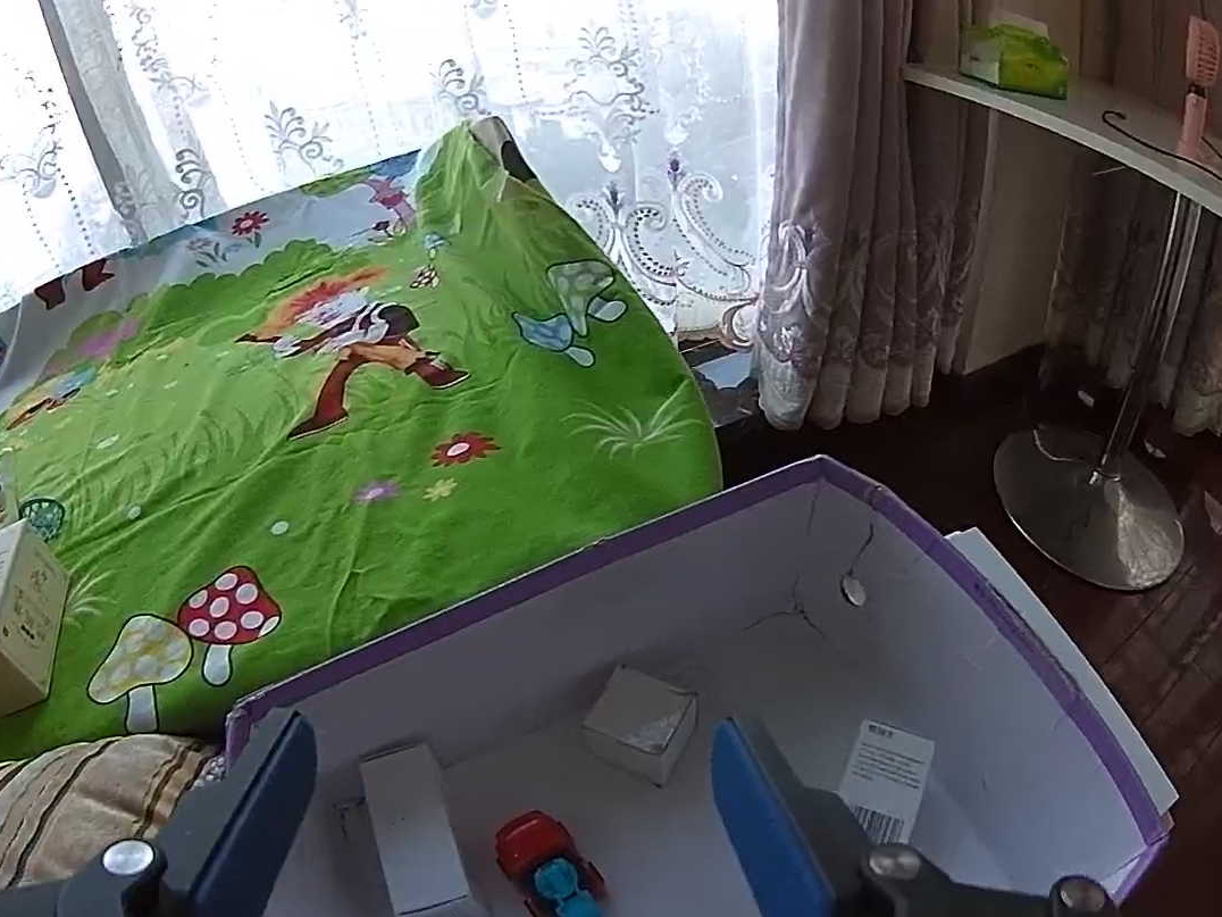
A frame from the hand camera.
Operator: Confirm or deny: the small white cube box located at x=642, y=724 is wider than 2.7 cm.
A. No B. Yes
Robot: B. Yes
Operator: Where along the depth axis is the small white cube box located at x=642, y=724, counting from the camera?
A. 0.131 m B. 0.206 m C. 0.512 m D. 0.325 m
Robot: D. 0.325 m
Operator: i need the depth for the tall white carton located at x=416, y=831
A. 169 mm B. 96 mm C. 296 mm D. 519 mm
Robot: C. 296 mm
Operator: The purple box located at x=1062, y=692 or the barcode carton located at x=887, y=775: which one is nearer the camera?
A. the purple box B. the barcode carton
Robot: A. the purple box
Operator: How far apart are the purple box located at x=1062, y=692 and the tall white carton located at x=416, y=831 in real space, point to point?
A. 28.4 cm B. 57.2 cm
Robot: A. 28.4 cm
